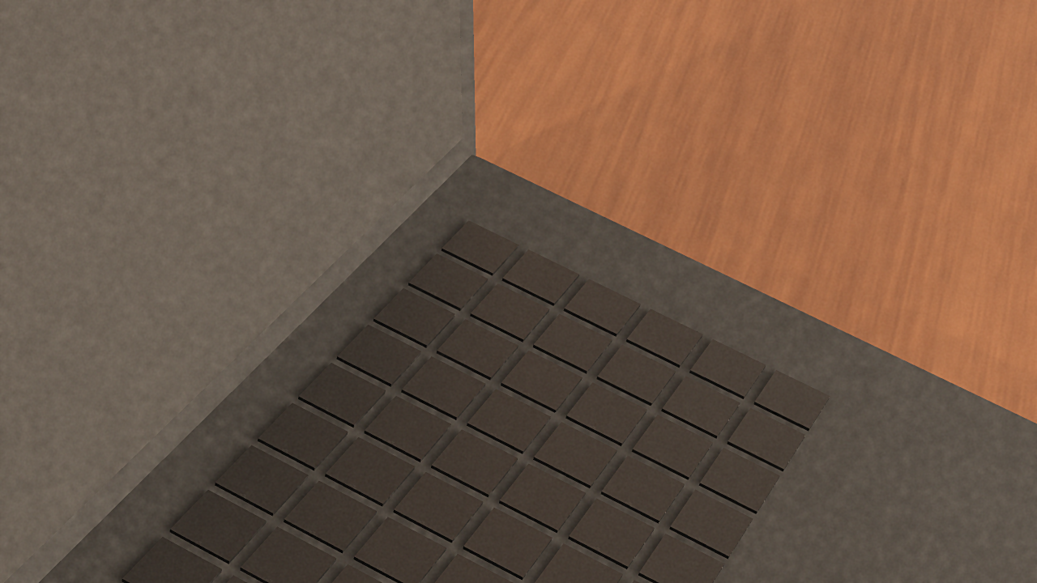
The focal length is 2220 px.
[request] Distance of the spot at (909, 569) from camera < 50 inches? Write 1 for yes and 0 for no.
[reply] 1
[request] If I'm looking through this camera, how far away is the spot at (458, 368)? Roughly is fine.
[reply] 22 inches
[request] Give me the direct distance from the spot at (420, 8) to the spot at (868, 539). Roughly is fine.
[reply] 7 inches
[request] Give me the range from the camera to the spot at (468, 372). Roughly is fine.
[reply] 22 inches
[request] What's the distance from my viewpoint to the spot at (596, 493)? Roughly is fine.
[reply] 21 inches
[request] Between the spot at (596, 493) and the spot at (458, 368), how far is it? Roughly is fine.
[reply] 2 inches
